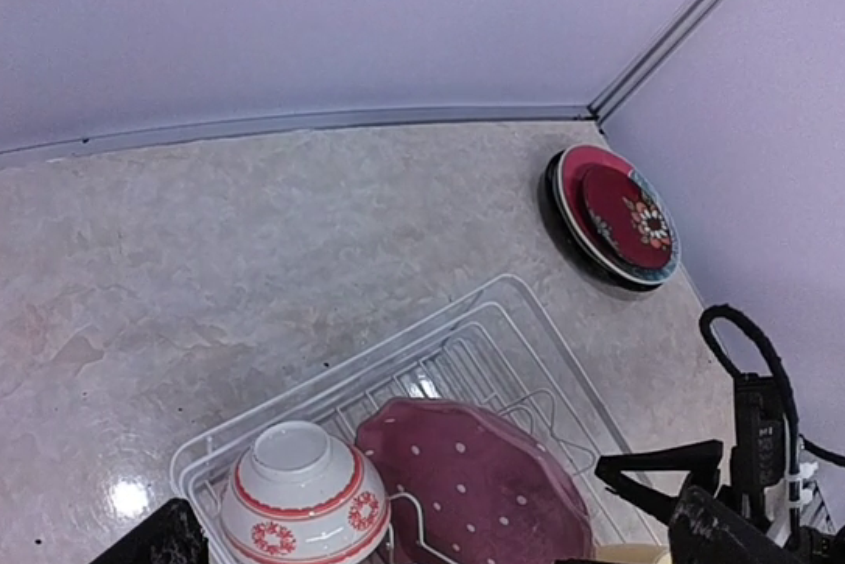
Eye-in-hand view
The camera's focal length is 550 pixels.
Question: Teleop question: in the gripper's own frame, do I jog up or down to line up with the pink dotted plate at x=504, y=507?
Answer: down

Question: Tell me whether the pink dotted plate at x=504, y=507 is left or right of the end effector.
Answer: right

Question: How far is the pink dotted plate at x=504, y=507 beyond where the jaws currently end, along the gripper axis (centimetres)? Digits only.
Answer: 14.4

